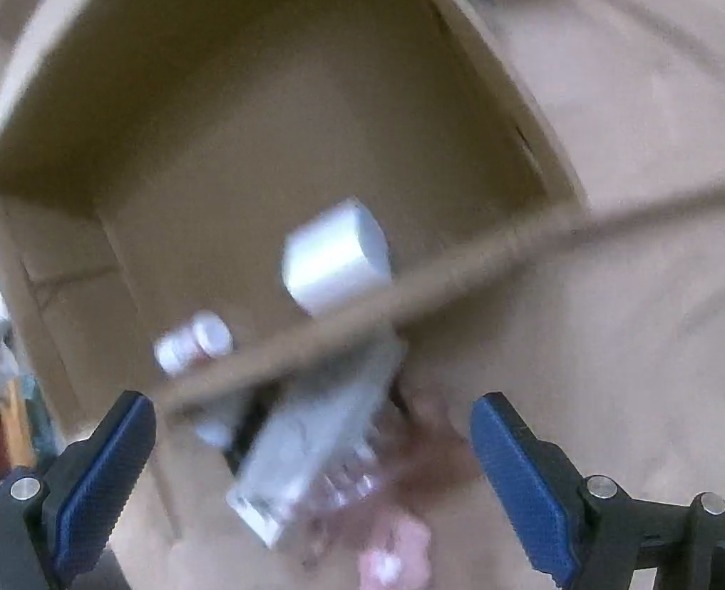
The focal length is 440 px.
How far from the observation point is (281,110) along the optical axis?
22.7 centimetres

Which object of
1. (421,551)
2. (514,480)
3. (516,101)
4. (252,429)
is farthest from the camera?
(252,429)

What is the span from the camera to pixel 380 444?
0.206 meters

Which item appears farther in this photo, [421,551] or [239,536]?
[239,536]

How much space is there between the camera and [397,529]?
19.6cm

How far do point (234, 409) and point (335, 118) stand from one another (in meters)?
0.168

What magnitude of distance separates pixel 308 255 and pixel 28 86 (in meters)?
0.178

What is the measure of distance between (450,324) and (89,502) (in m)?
0.169

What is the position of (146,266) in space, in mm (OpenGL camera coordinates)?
(-152, 19, -283)

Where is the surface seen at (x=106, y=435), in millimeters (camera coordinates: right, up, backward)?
(-57, -33, -84)

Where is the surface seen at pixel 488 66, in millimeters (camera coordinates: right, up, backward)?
(42, 71, -121)

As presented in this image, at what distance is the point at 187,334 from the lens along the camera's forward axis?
0.833 feet

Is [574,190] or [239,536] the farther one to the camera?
[239,536]

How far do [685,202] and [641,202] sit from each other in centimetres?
2.3

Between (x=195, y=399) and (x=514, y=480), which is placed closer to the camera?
(x=514, y=480)

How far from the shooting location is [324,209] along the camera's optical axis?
229 mm

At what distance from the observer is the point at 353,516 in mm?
214

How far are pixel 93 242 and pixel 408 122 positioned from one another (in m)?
0.239

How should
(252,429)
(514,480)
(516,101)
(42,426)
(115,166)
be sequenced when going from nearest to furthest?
(514,480) < (516,101) < (252,429) < (115,166) < (42,426)

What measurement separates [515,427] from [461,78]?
0.164 metres

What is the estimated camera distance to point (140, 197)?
275mm

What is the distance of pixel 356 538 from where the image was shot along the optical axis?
0.212m

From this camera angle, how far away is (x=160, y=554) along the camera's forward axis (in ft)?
0.921
